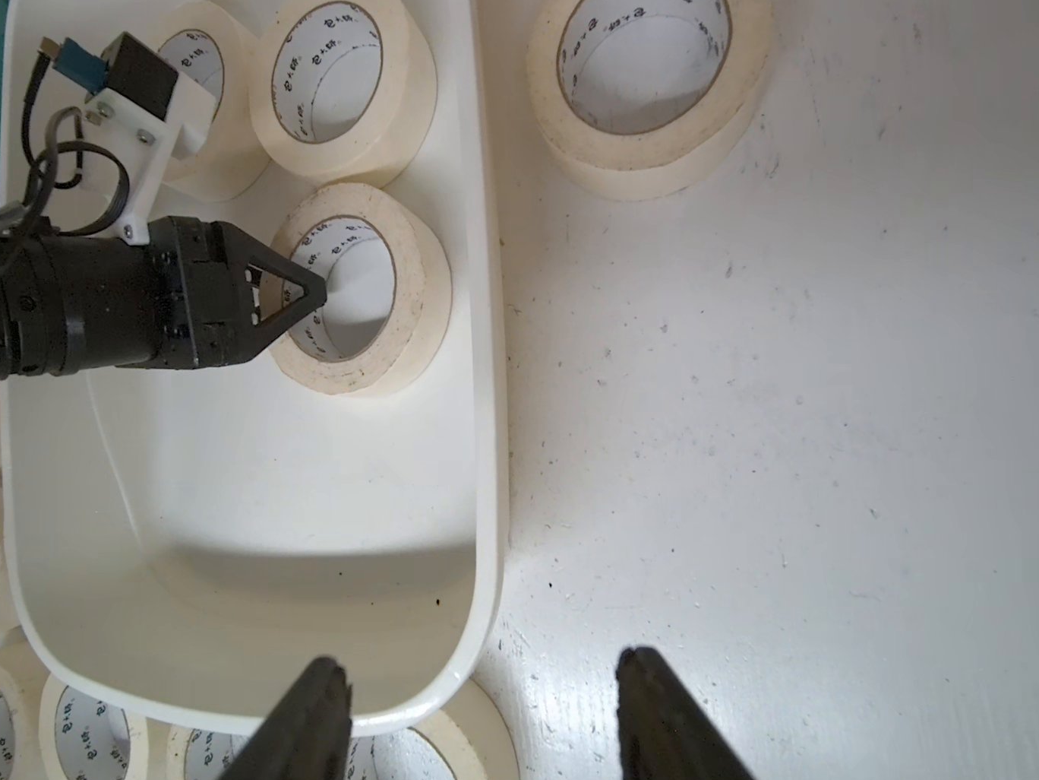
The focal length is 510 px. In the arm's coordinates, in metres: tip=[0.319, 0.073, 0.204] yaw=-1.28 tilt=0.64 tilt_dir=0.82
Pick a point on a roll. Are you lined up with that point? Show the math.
Roll: pixel (652, 30)
Spot straight below the gripper: (597, 528)
Error right in the image: about 0.032 m
Error up in the image: about 0.254 m
Image right, in the arm's axes = (cos(yaw), sin(yaw)) = (cos(-1.28), sin(-1.28)) = (0.287, -0.958)
Image up, in the arm's axes = (-sin(yaw), cos(yaw)) = (0.958, 0.287)
Move = error right * image right + error up * image up = 0.032 * (0.287, -0.958) + 0.254 * (0.958, 0.287) = (0.253, 0.042) m
Goal = tip + move = (0.319, 0.073) + (0.253, 0.042) = (0.572, 0.115) m
Length of the move = sqrt(0.253^2 + 0.042^2) = 0.256 m
Lined up (within 0.02 m)? 0.256 >= 0.02, so no
